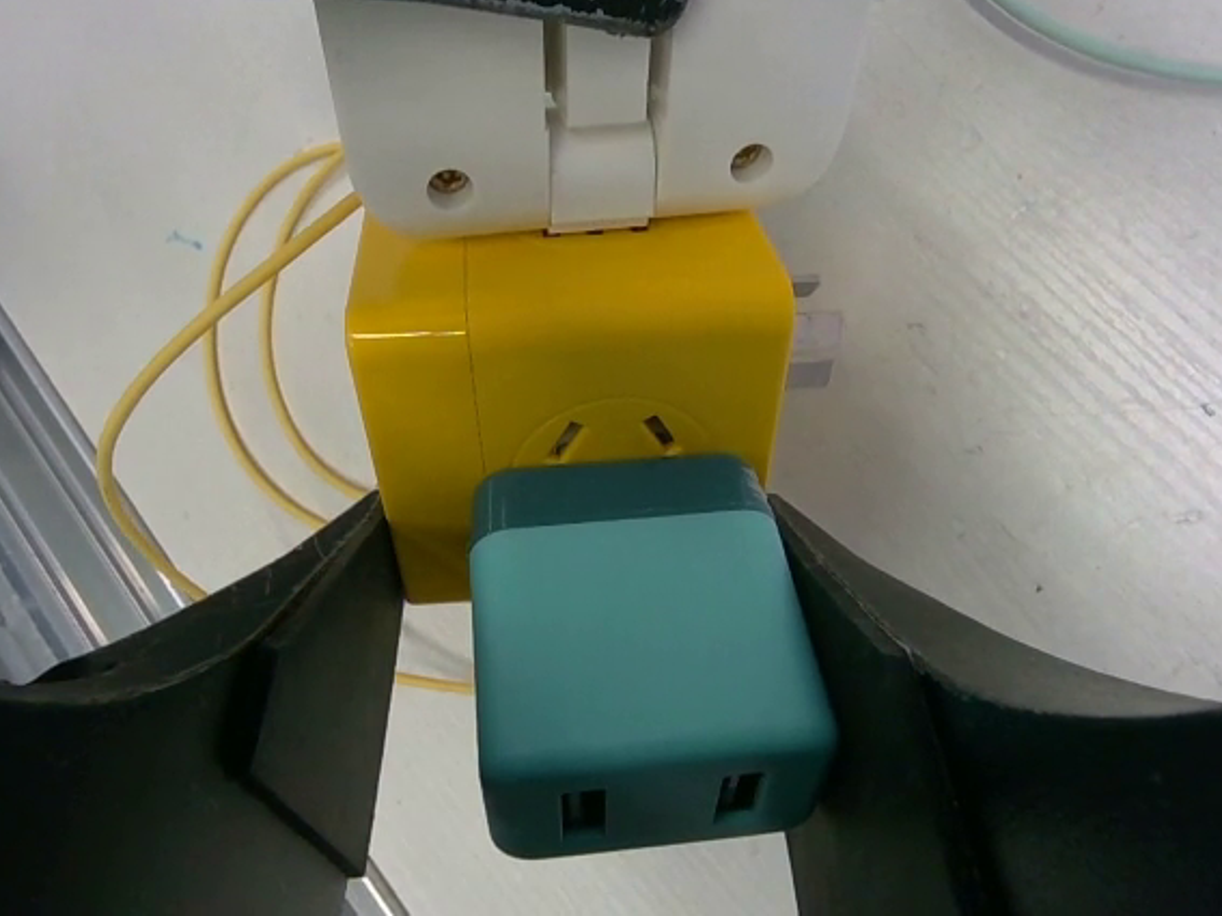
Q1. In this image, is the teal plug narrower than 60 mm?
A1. Yep.

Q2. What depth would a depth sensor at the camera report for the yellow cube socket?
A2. Roughly 107 mm.

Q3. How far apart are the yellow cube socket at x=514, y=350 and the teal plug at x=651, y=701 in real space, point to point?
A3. Roughly 45 mm.

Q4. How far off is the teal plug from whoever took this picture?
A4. Roughly 96 mm.

